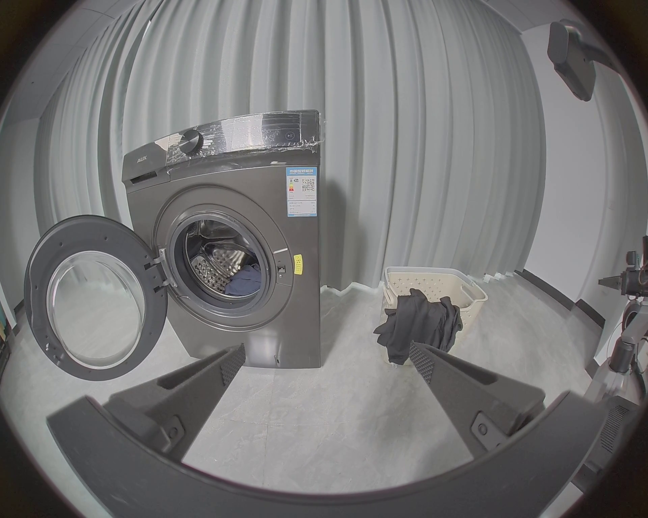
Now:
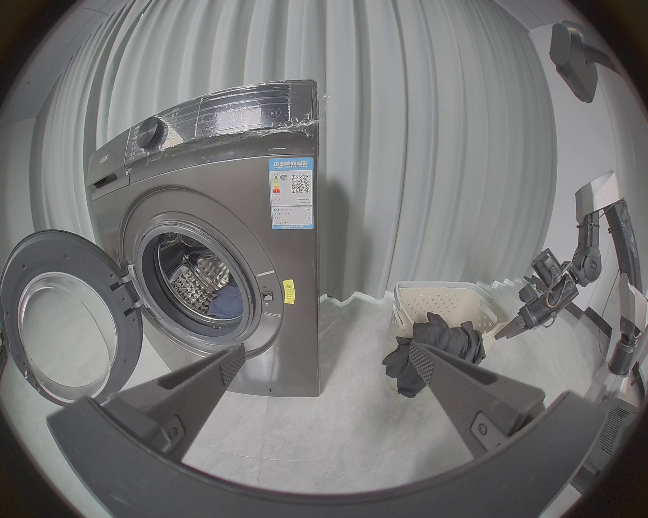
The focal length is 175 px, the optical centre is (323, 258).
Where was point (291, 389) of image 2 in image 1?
[296, 359]
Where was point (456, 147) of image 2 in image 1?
[443, 149]
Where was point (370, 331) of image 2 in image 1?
[366, 315]
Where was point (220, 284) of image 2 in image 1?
[232, 272]
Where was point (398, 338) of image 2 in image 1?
[386, 310]
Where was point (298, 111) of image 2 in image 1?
[306, 134]
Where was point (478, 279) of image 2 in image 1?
[468, 272]
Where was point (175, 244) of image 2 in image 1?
[195, 236]
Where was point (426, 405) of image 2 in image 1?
[416, 377]
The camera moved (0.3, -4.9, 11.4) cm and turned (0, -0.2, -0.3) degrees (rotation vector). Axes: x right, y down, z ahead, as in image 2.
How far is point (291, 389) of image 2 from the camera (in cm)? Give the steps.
Same point in image 1: (296, 359)
Lens distortion: too large to triangulate
Estimated depth ≈ 48.8 cm
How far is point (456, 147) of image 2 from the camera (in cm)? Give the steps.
Same point in image 1: (443, 149)
Lens distortion: too large to triangulate
Estimated depth ≈ 70.7 cm
